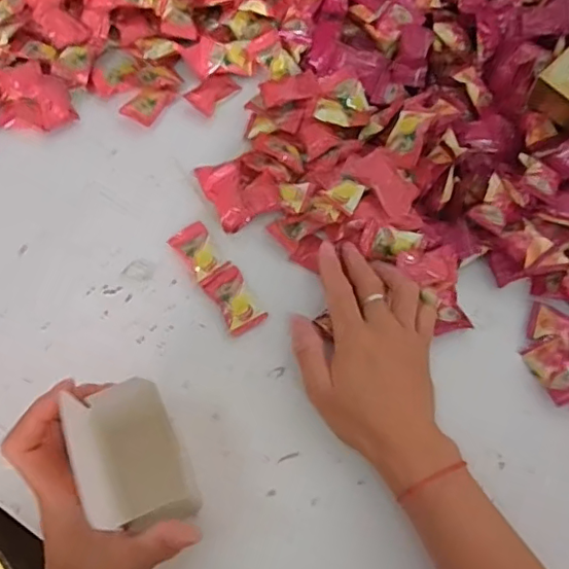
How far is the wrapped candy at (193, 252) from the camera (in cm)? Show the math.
Edges: (182, 229), (214, 272)
Physical span ≈ 4.2 cm
Apparent span = √((214 − 182)² + (272 − 229)²) = 54 px
Focal length ≈ 590 px
Distance from the camera = focal length × physical span ÷ apparent span = 590 × 4.2 ÷ 54 = 45.9 cm
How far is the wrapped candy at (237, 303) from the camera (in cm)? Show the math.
Edges: (215, 270), (252, 328)
Physical span ≈ 5.2 cm
Apparent span = √((252 − 215)² + (328 − 270)²) = 69 px
Distance from the camera = focal length × physical span ÷ apparent span = 590 × 5.2 ÷ 69 = 44.5 cm
